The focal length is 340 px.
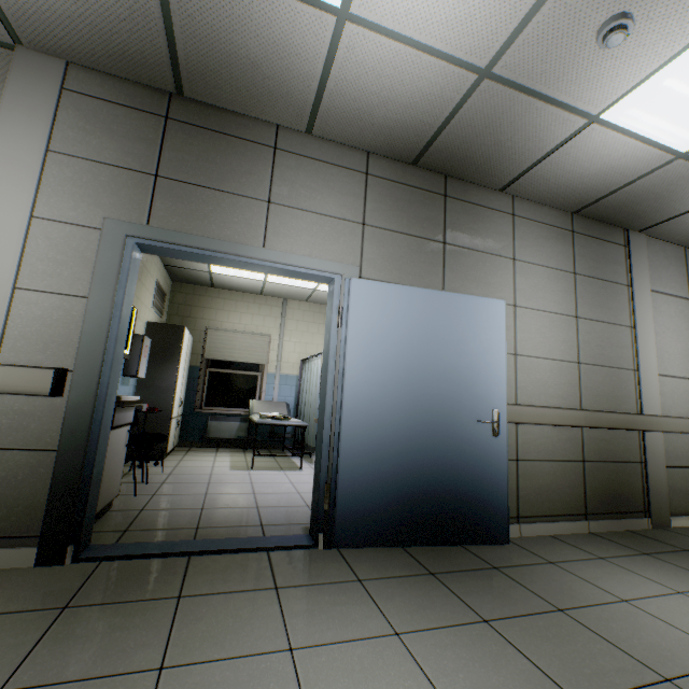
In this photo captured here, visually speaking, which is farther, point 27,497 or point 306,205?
point 306,205

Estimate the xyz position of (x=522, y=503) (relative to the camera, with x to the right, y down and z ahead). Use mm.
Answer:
(1607, 1432, 3107)

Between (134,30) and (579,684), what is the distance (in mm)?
4144

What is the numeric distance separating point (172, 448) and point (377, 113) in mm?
5691

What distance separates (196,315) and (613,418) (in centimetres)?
703

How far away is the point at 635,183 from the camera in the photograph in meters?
3.28

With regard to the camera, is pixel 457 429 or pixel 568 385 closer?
pixel 457 429

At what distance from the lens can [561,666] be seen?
1.47 meters

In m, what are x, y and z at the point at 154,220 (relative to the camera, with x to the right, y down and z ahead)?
(-1.37, -0.90, 2.48)

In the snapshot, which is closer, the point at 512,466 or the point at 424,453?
the point at 424,453

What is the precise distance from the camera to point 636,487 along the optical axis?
356 cm

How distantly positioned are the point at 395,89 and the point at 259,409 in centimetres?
568

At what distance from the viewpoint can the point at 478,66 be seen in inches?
89.4

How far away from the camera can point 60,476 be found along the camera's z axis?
82.1 inches

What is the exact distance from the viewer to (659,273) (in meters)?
4.18

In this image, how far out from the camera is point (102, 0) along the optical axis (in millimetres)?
2033

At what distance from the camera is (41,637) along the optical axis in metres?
1.44

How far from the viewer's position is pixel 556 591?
2.11 metres

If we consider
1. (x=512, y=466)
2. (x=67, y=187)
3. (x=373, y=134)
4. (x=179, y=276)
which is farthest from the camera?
(x=179, y=276)

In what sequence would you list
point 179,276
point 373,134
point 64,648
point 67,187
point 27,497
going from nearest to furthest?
point 64,648
point 27,497
point 67,187
point 373,134
point 179,276

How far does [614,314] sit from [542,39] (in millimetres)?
2928

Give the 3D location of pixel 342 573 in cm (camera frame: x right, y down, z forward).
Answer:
(-1, 143, 216)

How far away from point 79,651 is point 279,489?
2752 millimetres
